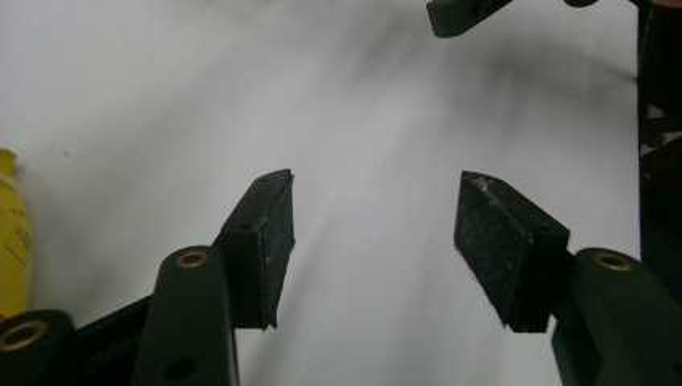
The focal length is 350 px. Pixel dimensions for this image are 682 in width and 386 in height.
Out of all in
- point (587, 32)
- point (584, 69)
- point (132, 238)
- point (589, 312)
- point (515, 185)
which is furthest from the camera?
point (587, 32)

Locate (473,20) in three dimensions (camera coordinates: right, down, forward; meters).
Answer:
(0.062, -0.081, 0.163)

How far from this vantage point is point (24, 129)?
0.521 ft

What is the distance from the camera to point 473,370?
16.9cm

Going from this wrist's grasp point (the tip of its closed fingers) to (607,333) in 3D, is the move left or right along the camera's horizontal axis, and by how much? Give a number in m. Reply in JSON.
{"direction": "right", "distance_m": 0.032}

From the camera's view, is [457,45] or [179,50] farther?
[457,45]

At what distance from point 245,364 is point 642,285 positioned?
135mm

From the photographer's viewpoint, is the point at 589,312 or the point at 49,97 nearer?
the point at 589,312

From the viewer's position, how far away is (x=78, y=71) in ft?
0.58

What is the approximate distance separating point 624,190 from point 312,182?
23.6 cm

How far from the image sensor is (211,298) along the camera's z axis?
0.06m

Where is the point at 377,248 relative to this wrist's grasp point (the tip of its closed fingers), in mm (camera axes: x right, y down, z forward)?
(9, 27, 71)

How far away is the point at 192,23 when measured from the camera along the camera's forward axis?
212 millimetres

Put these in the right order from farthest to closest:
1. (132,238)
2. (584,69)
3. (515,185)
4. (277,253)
(584,69)
(515,185)
(132,238)
(277,253)

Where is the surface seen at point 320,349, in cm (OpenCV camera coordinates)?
(-0.9, 6.9, 15.4)

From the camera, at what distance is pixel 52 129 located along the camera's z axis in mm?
162

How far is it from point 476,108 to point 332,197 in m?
0.14

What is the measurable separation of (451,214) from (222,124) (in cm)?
13.9

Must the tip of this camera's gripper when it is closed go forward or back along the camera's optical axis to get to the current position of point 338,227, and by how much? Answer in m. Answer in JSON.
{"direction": "forward", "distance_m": 0.070}

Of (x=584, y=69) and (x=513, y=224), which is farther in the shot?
(x=584, y=69)

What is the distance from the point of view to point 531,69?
28.7 centimetres

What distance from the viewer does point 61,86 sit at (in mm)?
172

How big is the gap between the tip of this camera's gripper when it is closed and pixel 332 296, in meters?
0.07

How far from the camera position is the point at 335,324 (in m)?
0.16

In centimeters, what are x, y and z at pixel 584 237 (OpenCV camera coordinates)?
(15.9, 2.9, 22.7)

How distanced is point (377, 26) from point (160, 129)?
0.559 ft

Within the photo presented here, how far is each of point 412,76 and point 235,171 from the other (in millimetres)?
143
